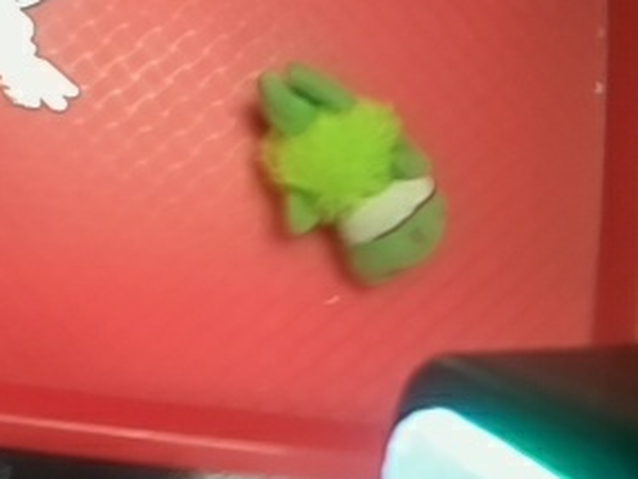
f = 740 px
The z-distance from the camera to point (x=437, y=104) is 0.272 m.
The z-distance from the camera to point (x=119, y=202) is 0.243 m.
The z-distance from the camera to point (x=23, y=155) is 0.235 m.
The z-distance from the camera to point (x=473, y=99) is 0.275 m.
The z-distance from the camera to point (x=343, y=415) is 0.259 m.
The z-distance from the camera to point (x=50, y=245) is 0.236 m.
